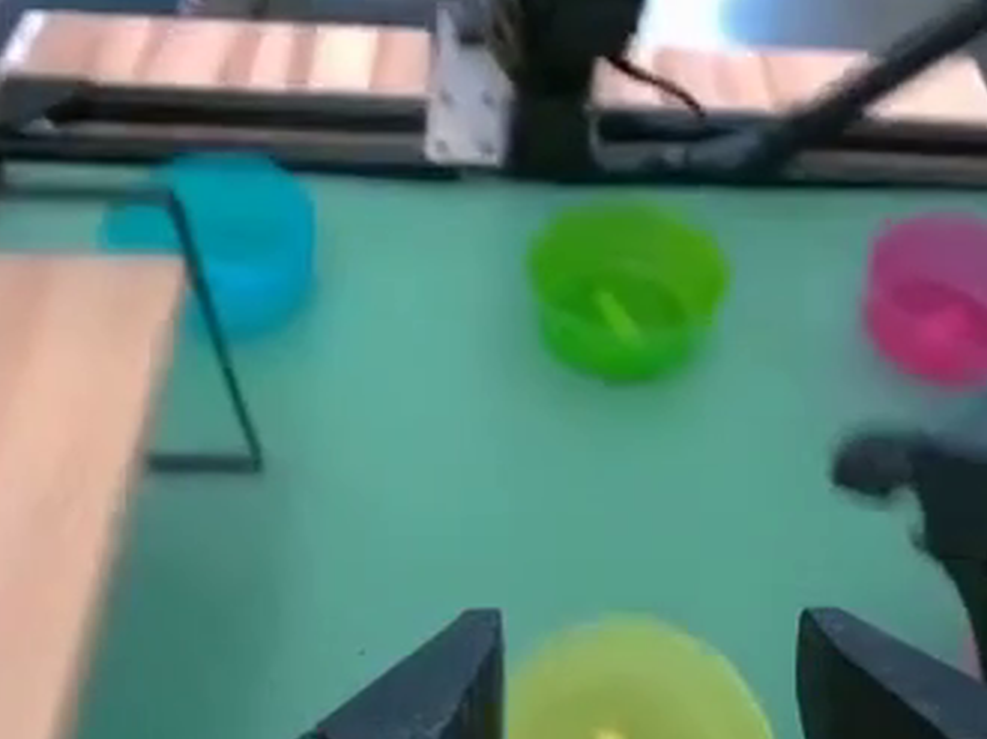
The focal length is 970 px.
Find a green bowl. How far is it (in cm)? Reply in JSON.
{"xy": [626, 264], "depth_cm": 61.7}
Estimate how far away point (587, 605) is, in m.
0.486
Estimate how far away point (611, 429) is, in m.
0.555
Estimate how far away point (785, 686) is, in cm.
46.9
